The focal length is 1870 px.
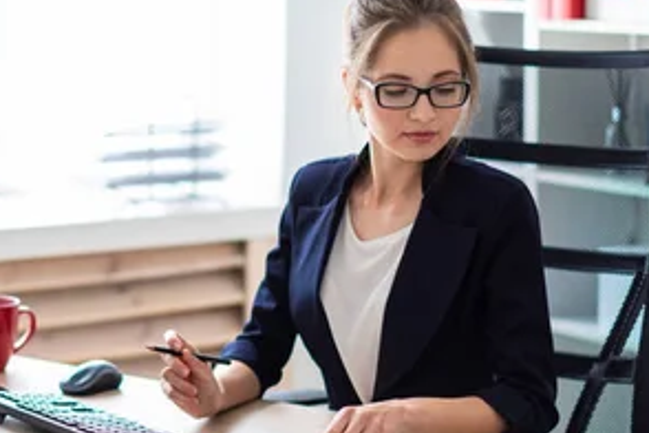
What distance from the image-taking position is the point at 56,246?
12.4ft

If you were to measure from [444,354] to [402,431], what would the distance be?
327 mm

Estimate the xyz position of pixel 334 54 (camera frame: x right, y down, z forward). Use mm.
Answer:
(21, -360, 4185)

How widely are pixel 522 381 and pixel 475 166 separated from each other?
31 cm

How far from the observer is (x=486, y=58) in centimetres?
281

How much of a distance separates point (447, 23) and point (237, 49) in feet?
6.14

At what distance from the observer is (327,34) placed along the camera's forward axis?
13.7 ft

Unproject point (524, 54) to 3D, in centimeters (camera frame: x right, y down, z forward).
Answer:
(29, -24, 281)

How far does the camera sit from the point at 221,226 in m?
4.01

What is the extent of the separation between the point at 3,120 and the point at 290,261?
4.98 ft

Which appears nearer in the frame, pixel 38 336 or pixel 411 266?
pixel 411 266

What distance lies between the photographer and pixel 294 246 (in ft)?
8.47

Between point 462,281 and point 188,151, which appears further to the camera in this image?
point 188,151

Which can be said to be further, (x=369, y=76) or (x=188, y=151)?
(x=188, y=151)

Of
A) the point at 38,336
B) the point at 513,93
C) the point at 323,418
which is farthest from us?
the point at 38,336

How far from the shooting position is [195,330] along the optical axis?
4050 mm

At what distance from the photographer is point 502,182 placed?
243 cm

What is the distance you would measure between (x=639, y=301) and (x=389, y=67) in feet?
1.93

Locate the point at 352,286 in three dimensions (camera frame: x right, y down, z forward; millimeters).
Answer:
(37, 93, 2501)

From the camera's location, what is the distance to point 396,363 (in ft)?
8.05

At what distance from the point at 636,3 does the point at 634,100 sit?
32.7 inches

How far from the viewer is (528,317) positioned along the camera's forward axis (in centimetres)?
235

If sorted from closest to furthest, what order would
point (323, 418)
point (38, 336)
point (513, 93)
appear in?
1. point (323, 418)
2. point (513, 93)
3. point (38, 336)
